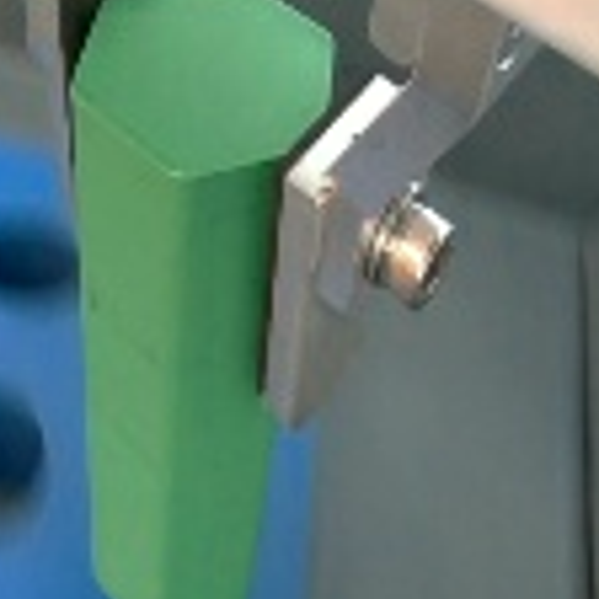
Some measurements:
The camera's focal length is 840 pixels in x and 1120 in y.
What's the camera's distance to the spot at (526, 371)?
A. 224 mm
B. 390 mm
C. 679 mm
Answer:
B
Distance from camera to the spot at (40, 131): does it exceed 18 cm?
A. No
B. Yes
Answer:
B
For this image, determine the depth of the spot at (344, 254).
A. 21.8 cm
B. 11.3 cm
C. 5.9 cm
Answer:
B
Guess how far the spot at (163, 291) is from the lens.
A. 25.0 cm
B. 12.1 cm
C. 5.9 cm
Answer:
B
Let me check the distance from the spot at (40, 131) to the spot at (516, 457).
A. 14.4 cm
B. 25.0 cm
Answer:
B
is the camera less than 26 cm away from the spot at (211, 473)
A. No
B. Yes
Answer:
B
